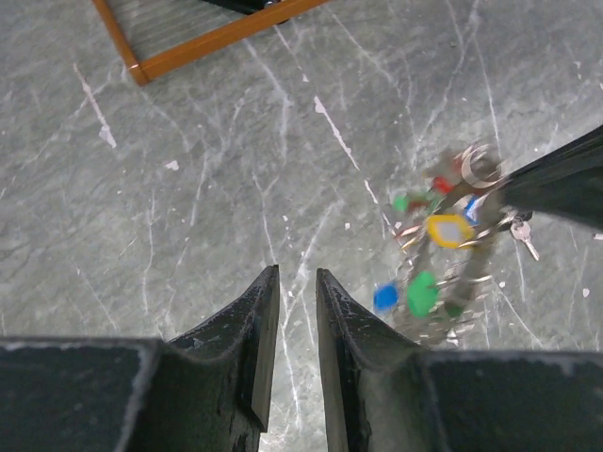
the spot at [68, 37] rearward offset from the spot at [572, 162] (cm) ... 25
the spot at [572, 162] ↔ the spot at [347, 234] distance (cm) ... 27
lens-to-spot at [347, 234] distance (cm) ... 42
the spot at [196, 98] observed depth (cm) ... 41
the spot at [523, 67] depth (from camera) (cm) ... 46
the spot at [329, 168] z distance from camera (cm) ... 42
